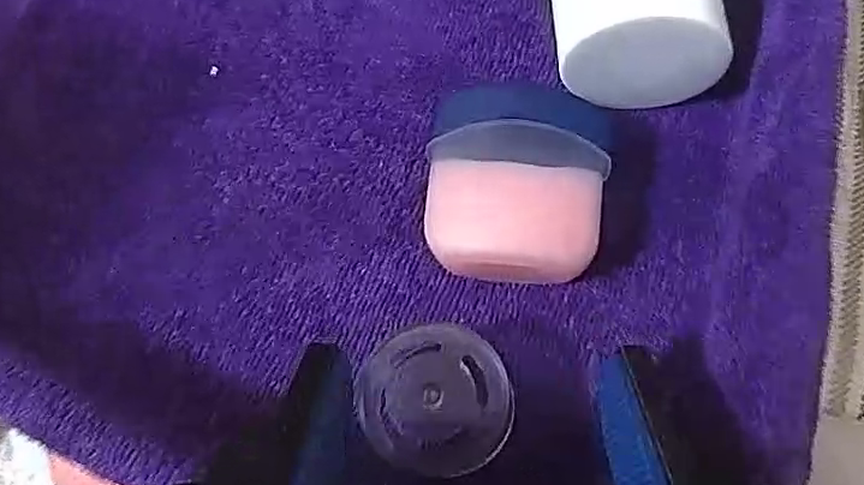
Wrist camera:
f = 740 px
If y counts upward from the bottom of the image, does max(y of the pink jar, y of the small translucent cap at (433, 402)) equal the y of the pink jar? yes
Which of the pink jar or the small translucent cap at (433, 402) survives longer if the picture is cropped downward from its top? the small translucent cap
